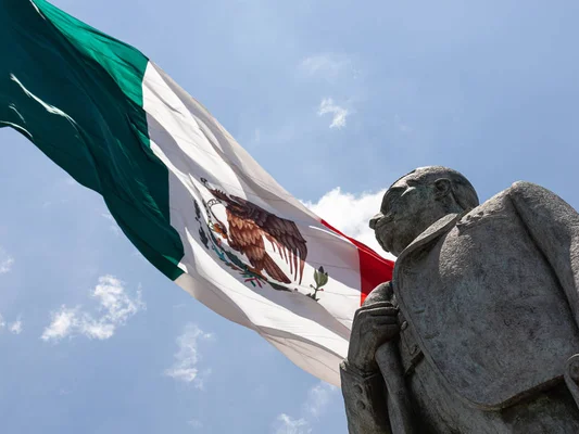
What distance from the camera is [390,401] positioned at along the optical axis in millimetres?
4574

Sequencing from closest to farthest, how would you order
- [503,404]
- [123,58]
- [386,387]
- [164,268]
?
[503,404]
[386,387]
[164,268]
[123,58]

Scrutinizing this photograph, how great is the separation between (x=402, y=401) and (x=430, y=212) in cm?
126

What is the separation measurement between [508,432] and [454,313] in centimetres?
68

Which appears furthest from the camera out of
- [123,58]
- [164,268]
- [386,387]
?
[123,58]

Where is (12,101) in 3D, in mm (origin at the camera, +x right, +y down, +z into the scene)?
(-3405, -1422, 10119)

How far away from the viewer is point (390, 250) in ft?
17.5

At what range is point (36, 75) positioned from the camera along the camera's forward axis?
10744 mm

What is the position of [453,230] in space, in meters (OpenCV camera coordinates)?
(0.91, 0.08, 4.59)

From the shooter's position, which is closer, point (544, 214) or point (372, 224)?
point (544, 214)

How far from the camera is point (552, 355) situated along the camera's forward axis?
12.7 feet

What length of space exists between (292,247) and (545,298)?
625 centimetres

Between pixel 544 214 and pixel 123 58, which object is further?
pixel 123 58

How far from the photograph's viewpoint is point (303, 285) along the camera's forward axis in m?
9.84

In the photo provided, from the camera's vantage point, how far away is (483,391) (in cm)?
393

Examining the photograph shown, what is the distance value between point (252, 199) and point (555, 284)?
6.78 m

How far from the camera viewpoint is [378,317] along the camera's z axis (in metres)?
4.77

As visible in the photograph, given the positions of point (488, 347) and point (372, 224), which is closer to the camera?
point (488, 347)

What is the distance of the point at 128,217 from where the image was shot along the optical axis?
996 centimetres

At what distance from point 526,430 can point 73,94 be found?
8.35 metres

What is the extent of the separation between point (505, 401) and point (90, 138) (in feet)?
24.9

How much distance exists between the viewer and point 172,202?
10.2 m

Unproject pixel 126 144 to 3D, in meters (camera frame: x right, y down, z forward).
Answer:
(-2.10, -0.93, 10.62)
